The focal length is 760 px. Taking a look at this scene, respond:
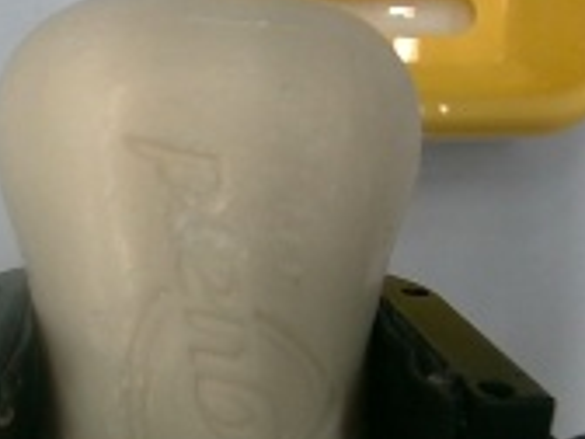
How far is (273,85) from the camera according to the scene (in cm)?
7.0

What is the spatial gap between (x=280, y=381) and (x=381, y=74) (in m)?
0.031

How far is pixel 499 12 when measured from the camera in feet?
0.679

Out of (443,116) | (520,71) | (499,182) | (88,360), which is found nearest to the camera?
(88,360)

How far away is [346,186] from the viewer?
0.238 ft

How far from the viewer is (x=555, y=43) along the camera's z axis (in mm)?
198

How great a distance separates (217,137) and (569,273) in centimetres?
17.9

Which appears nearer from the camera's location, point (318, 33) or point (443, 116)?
point (318, 33)

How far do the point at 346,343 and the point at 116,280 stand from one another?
0.024 metres

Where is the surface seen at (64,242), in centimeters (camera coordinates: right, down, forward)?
(-2.2, 0.2, 7.0)

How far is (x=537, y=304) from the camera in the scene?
0.737 feet

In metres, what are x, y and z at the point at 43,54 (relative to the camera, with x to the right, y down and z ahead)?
(-0.025, -0.017, 0.074)

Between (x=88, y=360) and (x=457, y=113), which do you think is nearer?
(x=88, y=360)

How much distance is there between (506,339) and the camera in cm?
22.2

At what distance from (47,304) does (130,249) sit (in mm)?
12

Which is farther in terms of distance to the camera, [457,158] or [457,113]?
[457,158]

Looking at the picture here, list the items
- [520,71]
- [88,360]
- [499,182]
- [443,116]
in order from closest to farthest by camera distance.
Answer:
[88,360], [443,116], [520,71], [499,182]

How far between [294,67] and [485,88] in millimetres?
129

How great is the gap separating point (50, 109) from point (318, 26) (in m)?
0.027

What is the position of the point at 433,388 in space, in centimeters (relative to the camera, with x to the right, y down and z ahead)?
(1.3, 1.6, 7.6)

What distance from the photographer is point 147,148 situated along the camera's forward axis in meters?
0.067

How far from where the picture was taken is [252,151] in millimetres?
69

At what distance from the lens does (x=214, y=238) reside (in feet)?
0.223
